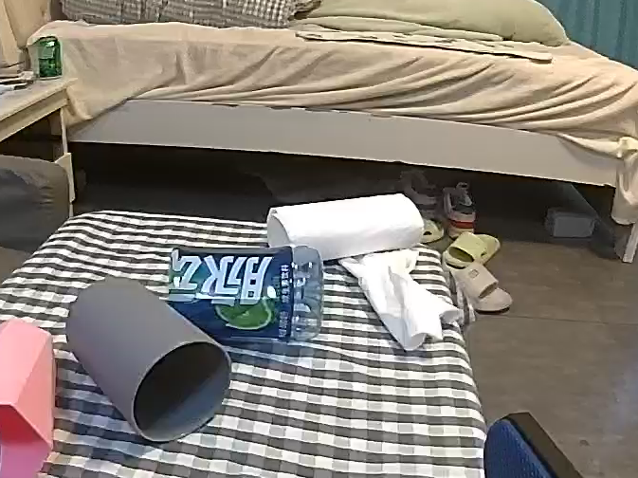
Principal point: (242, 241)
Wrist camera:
where is the blue bottle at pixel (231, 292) relative to the camera? answer as x, y, z in cm, using x right, y down, z forward.

(-0.9, 3.4, 40.6)

Suppose the camera sits at the origin with axes x right, y down, z forward. Where, in cm, is the grey cup?

(-5.3, 6.3, 31.7)

In cm, what is the displacement from the camera's optical center to the white roll? Use the axes x right, y down, z forward.

(11.5, -1.7, 53.5)

